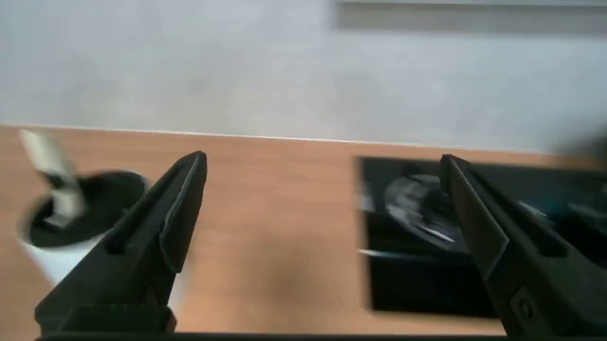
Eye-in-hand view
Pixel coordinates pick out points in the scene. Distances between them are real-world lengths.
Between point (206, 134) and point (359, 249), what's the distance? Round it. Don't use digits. fifty-nine centimetres
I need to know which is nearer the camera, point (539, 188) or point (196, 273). point (196, 273)
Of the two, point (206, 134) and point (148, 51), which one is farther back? point (206, 134)
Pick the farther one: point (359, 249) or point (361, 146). point (361, 146)
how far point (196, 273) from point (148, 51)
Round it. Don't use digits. fifty-eight centimetres
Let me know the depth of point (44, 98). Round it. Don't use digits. ninety-one centimetres
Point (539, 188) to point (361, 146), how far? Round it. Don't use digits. forty-three centimetres
